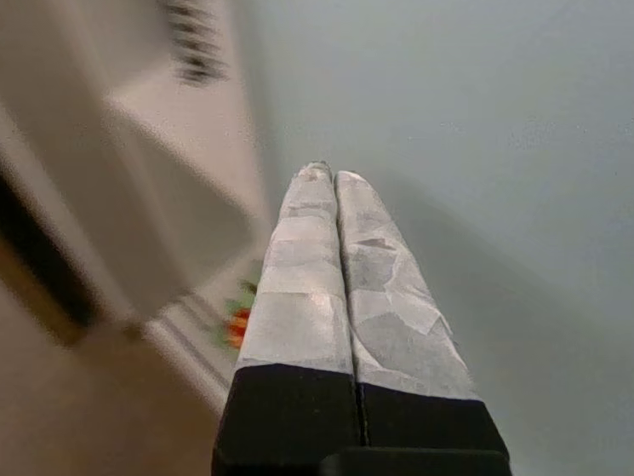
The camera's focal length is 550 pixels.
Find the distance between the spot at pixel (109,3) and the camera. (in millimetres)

574 millimetres

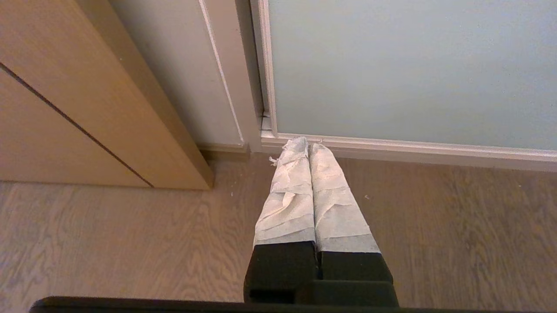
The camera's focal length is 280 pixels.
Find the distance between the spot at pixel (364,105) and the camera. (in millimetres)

601 millimetres

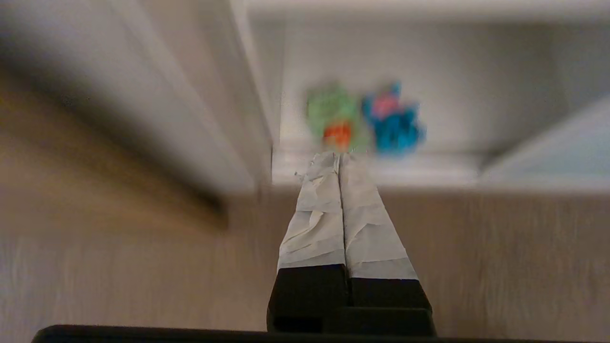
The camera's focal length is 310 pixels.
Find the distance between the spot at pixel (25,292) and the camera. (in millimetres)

780 millimetres

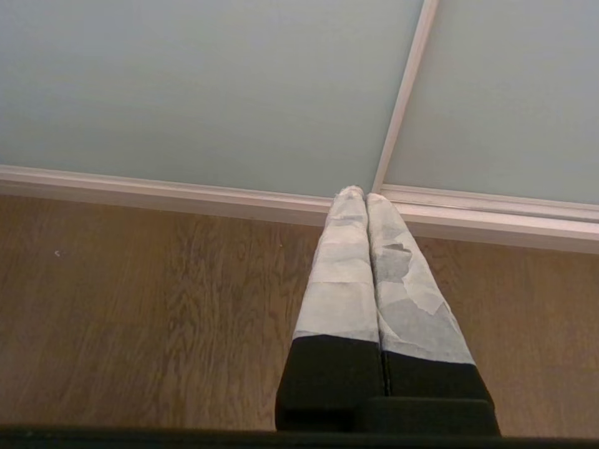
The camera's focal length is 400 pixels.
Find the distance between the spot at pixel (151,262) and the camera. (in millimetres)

767 millimetres

